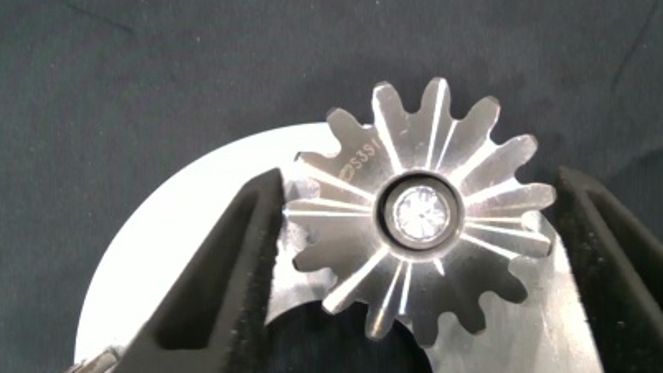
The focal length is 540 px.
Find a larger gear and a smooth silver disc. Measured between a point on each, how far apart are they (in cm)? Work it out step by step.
Larger gear: at (423, 212), depth: about 10.4 cm
Smooth silver disc: at (165, 258), depth: about 12.8 cm
Gap across the image: about 6.0 cm
Depth gap = 12.8 - 10.4 = 2.4 cm
Distance = sqrt(gap across the image^2 + depth gap^2) = sqrt(6.0^2 + 2.4^2) = 6.5 cm
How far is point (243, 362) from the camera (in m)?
0.08
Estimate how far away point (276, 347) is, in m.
0.14
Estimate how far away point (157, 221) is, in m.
0.13
